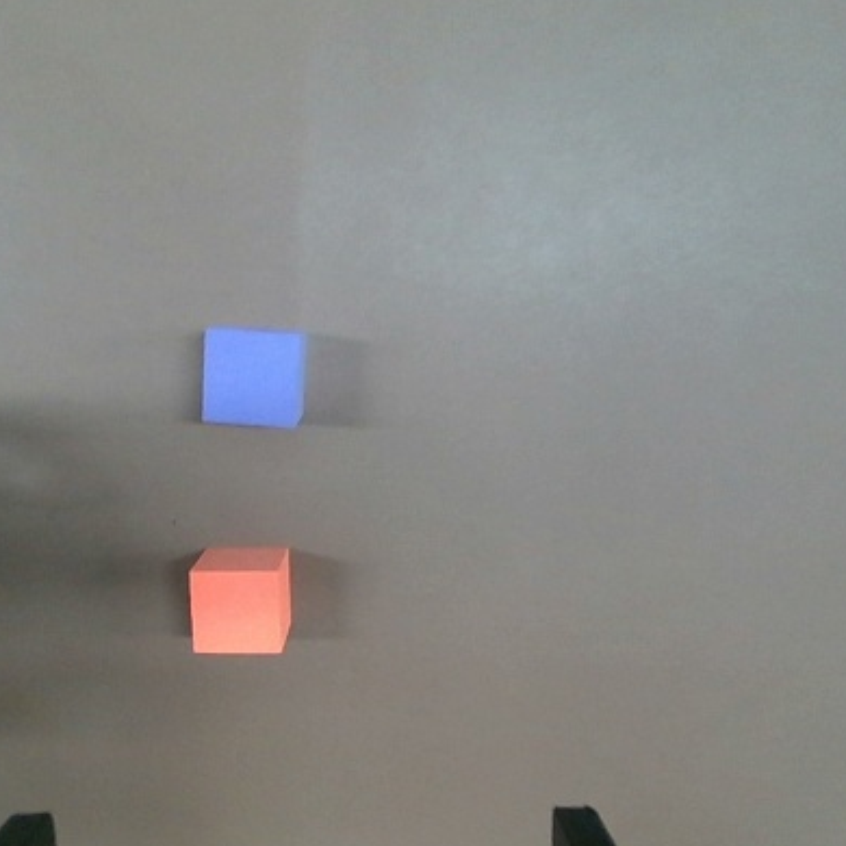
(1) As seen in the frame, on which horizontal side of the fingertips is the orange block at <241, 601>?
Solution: left
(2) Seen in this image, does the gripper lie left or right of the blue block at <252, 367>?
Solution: right
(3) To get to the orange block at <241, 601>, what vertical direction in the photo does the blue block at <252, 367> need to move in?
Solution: down
